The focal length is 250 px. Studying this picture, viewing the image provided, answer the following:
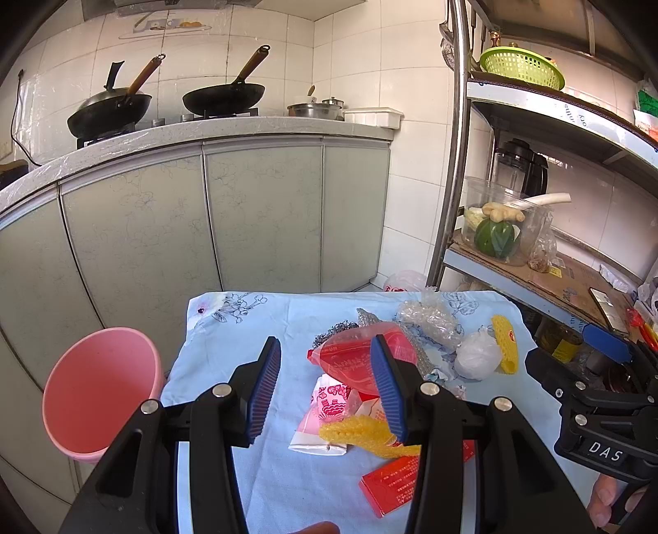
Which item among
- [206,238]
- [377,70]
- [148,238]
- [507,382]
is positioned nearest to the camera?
[507,382]

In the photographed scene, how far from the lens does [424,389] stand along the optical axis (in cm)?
7.6

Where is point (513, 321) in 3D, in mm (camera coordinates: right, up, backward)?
(306, -69, -331)

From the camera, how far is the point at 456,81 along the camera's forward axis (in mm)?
355

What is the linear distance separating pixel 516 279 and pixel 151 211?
833mm

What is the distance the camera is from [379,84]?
850 millimetres

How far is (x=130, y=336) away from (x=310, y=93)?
1225 millimetres

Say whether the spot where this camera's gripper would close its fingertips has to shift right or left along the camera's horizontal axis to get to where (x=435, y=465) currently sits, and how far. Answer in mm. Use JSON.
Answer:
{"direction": "right", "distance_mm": 27}

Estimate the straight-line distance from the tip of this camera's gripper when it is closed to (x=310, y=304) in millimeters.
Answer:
240

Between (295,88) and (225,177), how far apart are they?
2.997 ft

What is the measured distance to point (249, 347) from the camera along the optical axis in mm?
302

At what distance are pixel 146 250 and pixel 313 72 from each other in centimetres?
128.3

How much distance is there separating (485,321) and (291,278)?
2.238 feet

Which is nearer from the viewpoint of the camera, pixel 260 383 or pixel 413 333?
pixel 260 383

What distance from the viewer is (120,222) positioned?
1.462ft

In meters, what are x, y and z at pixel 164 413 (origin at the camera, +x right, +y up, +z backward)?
(-0.054, -0.045, -0.064)

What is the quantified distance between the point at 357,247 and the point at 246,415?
3.432 feet

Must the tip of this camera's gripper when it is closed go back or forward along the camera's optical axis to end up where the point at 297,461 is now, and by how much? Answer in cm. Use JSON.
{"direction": "forward", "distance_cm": 5.4}

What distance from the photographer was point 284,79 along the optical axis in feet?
3.331

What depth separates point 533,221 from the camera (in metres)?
0.432

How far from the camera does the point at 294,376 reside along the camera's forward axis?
0.890 feet

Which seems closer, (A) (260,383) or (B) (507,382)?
(A) (260,383)

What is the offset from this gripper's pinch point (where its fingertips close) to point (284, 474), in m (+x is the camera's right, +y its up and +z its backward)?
(-0.037, -0.136, -0.041)

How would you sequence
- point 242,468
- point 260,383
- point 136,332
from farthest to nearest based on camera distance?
1. point 136,332
2. point 242,468
3. point 260,383

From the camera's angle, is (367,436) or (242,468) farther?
(242,468)

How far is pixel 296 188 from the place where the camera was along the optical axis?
29.78 inches

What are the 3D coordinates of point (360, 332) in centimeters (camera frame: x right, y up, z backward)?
(2.5, -3.9, -18.6)
